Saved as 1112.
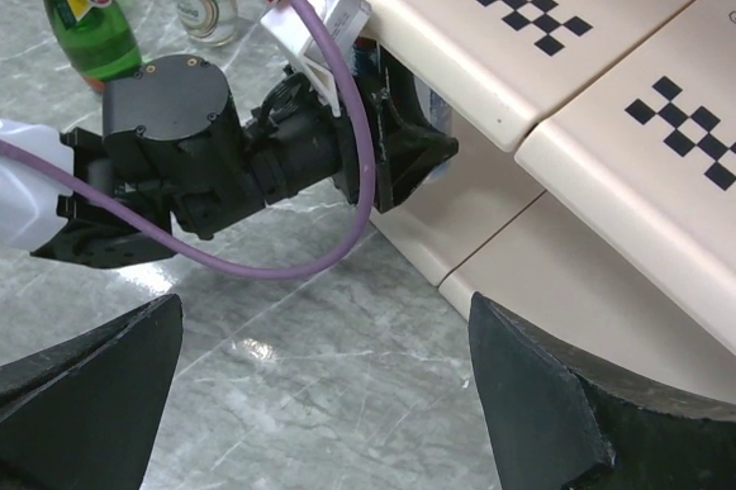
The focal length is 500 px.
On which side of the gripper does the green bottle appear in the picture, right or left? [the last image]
left
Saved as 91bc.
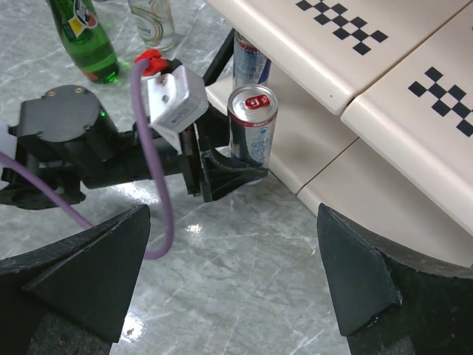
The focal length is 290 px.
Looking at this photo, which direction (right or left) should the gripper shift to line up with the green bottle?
left
